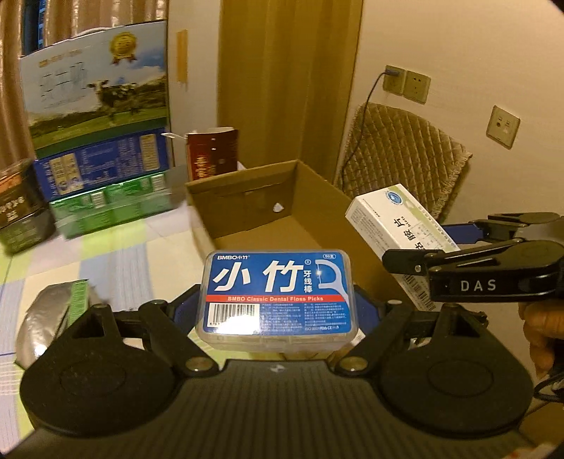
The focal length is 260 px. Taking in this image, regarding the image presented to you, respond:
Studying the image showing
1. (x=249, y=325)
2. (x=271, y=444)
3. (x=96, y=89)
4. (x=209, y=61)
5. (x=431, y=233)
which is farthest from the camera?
(x=209, y=61)

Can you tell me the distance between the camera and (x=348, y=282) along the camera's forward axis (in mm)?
135

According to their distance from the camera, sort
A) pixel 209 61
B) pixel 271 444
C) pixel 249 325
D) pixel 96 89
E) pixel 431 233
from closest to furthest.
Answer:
pixel 271 444
pixel 249 325
pixel 431 233
pixel 96 89
pixel 209 61

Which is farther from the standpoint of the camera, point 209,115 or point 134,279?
point 209,115

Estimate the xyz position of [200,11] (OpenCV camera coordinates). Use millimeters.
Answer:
(-244, -671, 603)

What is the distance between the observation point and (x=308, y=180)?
0.458 m

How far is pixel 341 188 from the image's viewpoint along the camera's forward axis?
3.103ft

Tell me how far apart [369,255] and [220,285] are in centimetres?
29.1

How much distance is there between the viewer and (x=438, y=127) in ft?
2.060

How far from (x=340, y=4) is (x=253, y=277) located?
902 mm

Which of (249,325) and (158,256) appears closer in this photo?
(249,325)

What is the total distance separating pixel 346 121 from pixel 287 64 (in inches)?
13.85

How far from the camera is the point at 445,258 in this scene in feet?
0.472

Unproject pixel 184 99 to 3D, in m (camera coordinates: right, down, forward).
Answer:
(-0.379, -0.511, 0.944)

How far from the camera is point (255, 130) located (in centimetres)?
76.0

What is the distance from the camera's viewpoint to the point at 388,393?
47 millimetres

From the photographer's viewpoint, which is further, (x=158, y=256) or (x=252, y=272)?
(x=158, y=256)

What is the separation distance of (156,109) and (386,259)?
42.8 cm

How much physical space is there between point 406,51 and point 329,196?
0.610 meters

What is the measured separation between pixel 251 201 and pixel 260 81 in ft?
1.361

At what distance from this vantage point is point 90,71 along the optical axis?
0.955ft

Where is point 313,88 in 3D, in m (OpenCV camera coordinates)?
(0.116, -0.444, 0.776)

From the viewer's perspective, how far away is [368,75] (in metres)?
0.771
